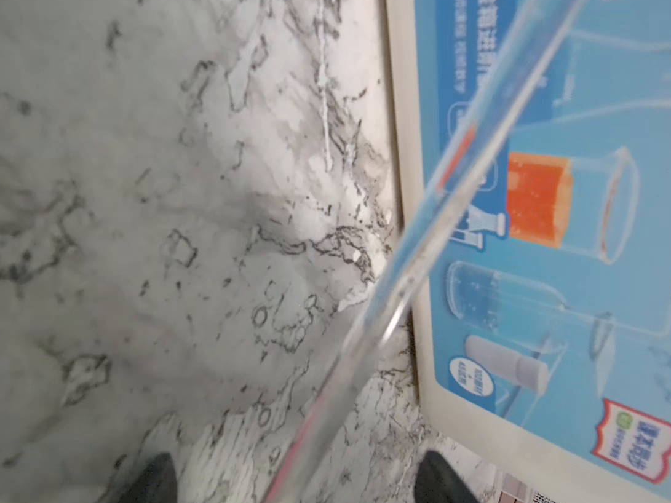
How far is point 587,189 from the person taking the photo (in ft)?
0.370

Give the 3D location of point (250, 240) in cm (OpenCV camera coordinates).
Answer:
(-2.2, -0.3, 10.2)

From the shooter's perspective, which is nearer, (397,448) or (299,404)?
(299,404)

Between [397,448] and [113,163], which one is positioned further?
[397,448]

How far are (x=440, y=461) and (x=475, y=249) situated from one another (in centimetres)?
7.1

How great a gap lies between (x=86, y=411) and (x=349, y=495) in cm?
13.6

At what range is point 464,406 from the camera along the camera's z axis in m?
0.191

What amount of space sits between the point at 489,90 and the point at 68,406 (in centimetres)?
11.7

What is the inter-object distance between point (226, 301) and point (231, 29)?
0.058 metres

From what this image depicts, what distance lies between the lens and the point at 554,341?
0.142 m

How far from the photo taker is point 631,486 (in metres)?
0.154

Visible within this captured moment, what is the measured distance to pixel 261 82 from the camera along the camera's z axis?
96 mm

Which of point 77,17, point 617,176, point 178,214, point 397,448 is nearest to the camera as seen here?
point 77,17

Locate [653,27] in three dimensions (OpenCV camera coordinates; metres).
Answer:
(0.064, -0.043, 0.090)

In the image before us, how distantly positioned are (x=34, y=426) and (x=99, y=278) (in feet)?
0.085

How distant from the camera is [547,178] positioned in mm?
117

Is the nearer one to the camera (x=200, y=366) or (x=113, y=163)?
(x=113, y=163)

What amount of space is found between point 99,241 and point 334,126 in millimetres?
75

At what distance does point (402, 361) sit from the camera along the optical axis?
0.656 feet

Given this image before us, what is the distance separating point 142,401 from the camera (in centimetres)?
8.5

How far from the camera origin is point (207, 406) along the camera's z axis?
101 mm

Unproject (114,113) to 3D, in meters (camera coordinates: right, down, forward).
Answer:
(-0.039, -0.023, 0.069)

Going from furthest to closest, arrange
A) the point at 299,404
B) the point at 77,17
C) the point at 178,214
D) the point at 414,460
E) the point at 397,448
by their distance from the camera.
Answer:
the point at 414,460 → the point at 397,448 → the point at 299,404 → the point at 178,214 → the point at 77,17
